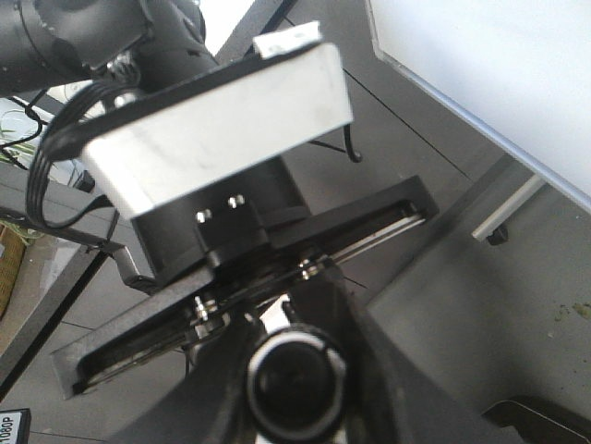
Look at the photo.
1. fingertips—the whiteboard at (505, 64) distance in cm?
40.0
